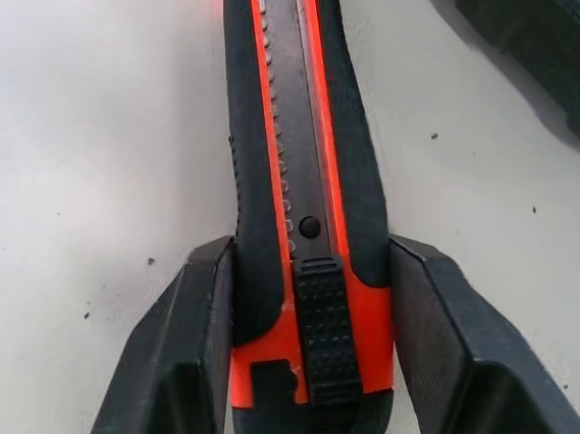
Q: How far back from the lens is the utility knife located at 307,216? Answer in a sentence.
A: Measured from the camera, the utility knife located at 307,216 is 93 millimeters away.
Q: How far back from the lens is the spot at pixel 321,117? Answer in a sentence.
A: Measured from the camera, the spot at pixel 321,117 is 96 millimeters away.
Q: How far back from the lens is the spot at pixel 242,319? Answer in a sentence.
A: Measured from the camera, the spot at pixel 242,319 is 88 millimeters away.
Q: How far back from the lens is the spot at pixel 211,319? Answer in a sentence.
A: Measured from the camera, the spot at pixel 211,319 is 66 millimeters away.
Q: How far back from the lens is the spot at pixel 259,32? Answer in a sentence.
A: Measured from the camera, the spot at pixel 259,32 is 101 millimeters away.
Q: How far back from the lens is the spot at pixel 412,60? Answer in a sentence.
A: Measured from the camera, the spot at pixel 412,60 is 112 millimeters away.
